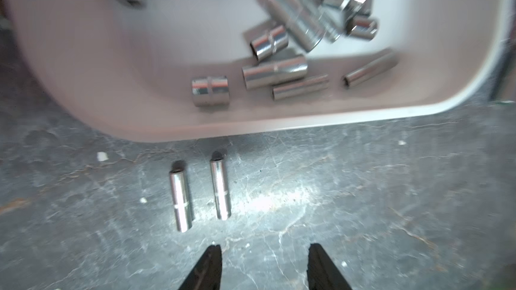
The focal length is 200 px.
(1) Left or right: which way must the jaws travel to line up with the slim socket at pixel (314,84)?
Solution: Right, I think.
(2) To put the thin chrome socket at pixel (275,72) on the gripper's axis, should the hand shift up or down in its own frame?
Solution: Move the gripper up.
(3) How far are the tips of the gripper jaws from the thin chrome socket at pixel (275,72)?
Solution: The gap is 11.0 cm.
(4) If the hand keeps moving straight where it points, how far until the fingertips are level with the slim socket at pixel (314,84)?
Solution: Still 9.8 cm.
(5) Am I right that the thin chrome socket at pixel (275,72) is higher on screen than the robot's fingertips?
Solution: Yes.
